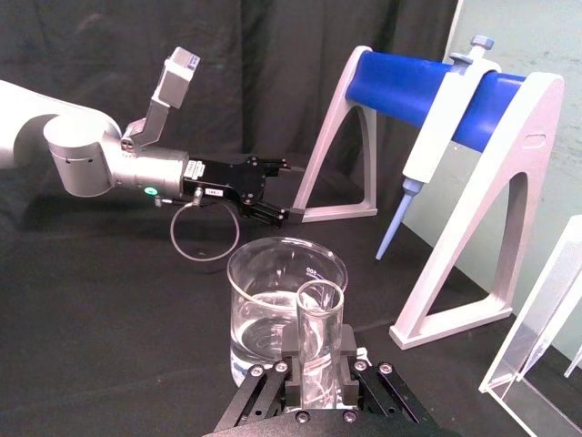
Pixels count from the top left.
- The test tube at <318, 314> and the surface at <345, 62>: distance? Reply in plain English.
- approx 33.4 inches
- Checking: how far is the test tube at <318, 314> from my camera right now? Reply in plain English.
- That's 4.9 inches.
- Does the surface at <202, 151> or the surface at <50, 337> sit farther from the camera? Reply in plain English.
- The farther one is the surface at <202, 151>.
